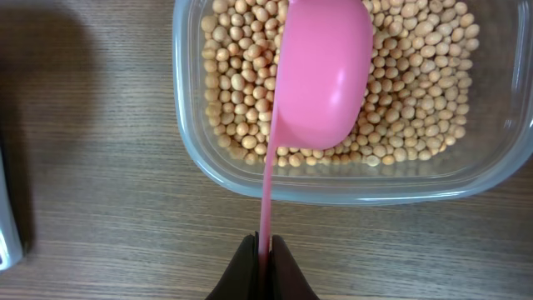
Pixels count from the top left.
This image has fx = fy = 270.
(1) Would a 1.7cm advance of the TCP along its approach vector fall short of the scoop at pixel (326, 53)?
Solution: Yes.
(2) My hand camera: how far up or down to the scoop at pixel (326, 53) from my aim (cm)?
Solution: 6.2 up
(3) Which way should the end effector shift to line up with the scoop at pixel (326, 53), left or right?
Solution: right
